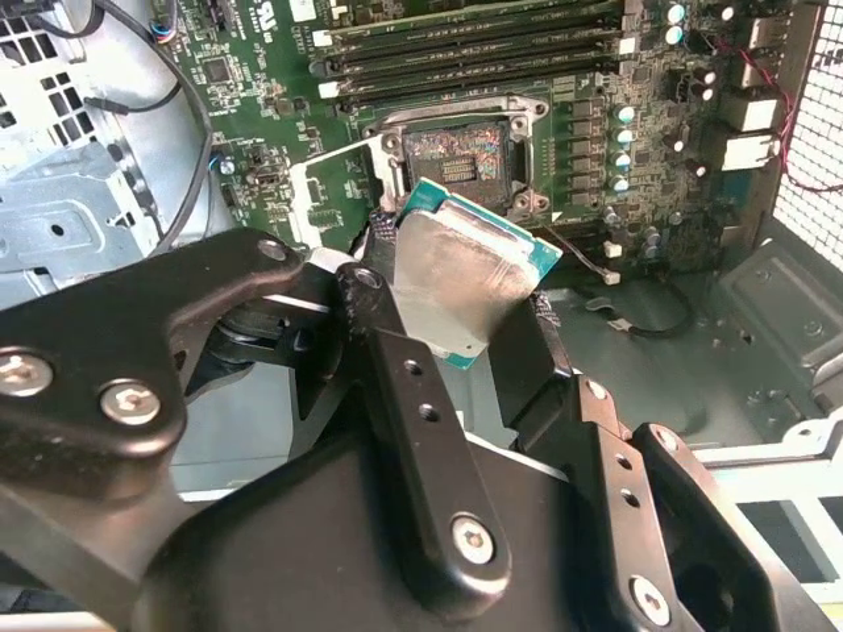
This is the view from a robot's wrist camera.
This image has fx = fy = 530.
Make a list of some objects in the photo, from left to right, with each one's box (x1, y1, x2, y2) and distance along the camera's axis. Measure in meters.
- black cable: [28, 0, 104, 40], 0.251 m
- black cable: [84, 82, 182, 116], 0.290 m
- green computer motherboard: [171, 0, 757, 270], 0.287 m
- black cable: [574, 278, 695, 340], 0.323 m
- red wire: [715, 42, 843, 194], 0.254 m

